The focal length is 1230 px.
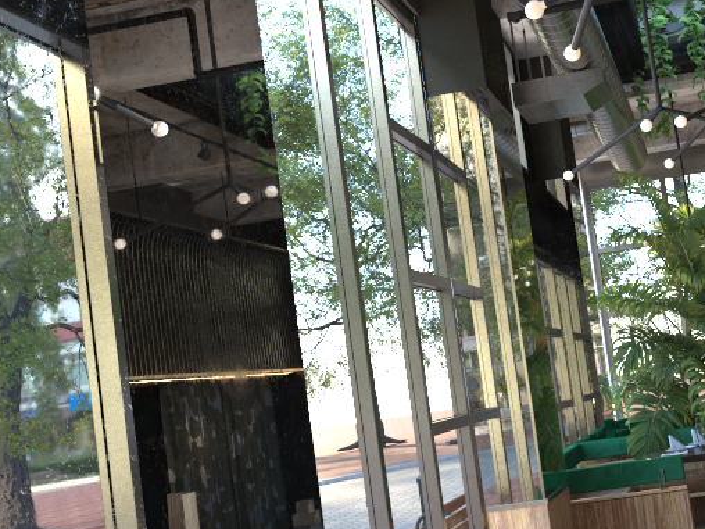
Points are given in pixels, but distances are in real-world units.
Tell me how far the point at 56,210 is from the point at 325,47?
125 inches

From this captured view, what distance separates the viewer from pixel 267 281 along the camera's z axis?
11.0 ft

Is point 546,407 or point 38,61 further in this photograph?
point 546,407

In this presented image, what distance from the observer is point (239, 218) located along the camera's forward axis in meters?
3.23

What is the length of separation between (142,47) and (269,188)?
735 mm

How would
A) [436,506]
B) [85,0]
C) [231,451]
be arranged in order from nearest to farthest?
1. [85,0]
2. [231,451]
3. [436,506]

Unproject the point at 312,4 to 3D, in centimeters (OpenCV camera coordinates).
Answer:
(-17, -117, 566)

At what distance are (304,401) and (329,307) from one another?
1.81 metres

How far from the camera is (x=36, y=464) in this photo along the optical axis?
8.45 feet

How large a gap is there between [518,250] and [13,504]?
5.37 metres

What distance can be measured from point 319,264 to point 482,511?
103 inches

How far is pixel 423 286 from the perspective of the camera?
693 centimetres

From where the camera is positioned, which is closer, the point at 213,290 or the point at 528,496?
the point at 213,290

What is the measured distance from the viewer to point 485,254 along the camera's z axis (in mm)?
7379

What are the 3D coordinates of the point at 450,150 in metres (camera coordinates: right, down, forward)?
(0.59, -0.69, 7.48)

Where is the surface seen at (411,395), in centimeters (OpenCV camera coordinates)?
(30, 67, 634)

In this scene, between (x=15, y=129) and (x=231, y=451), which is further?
(x=231, y=451)

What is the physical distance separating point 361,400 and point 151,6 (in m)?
2.84

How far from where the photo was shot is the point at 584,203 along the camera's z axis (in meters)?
15.3

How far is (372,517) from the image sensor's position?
5.38 m

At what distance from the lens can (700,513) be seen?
10.6 m

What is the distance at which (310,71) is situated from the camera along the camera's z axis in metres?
5.55

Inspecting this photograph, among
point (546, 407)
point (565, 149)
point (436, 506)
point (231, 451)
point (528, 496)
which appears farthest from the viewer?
point (565, 149)
